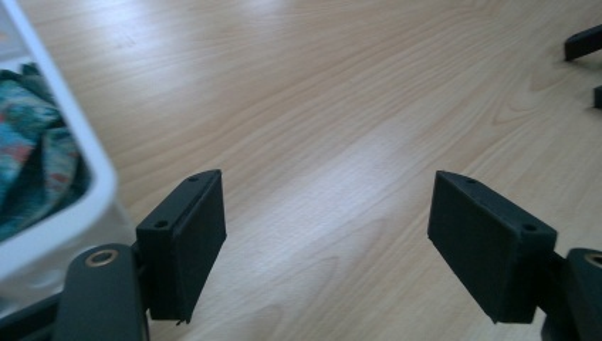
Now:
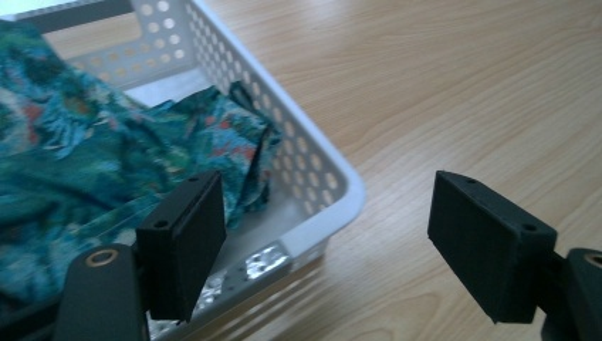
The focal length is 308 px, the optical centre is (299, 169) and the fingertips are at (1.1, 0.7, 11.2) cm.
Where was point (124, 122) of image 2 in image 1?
out of view
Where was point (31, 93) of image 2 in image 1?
out of view
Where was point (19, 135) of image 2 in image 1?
out of view
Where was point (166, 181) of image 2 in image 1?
out of view
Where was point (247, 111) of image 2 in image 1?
[38, 99]
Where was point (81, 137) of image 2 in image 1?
out of view
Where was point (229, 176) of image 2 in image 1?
out of view
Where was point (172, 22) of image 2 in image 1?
out of view
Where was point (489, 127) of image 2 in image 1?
[367, 107]
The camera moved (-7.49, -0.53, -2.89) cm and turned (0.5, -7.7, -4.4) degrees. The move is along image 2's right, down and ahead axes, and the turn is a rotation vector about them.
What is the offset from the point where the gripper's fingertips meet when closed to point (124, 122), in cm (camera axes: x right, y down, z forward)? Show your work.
Same point in image 1: out of view, so can't triangulate
Depth ~ 17.6 cm
Right of the camera = (x - centre x) * depth / focal length = (124 - 299) * 17.6 / 308 = -10.0 cm
Down from the camera = (y - centre y) * depth / focal length = (122 - 169) * 17.6 / 308 = -2.7 cm
Offset = (right, down, depth) - fingertips = (-10.0, -2.7, 17.6) - (1.1, 0.7, 11.2) = (-11.1, -3.4, 6.4) cm
Between the fingers? no
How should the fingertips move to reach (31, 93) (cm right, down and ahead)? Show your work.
Same point in image 1: out of view, so can't triangulate
Depth ~ 16.6 cm
Right of the camera ~ -14.6 cm
Down from the camera ~ -4.2 cm
Offset = (right, down, depth) - fingertips = (-14.6, -4.2, 16.6) - (1.1, 0.7, 11.2) = (-15.7, -4.9, 5.4) cm
Between the fingers? no
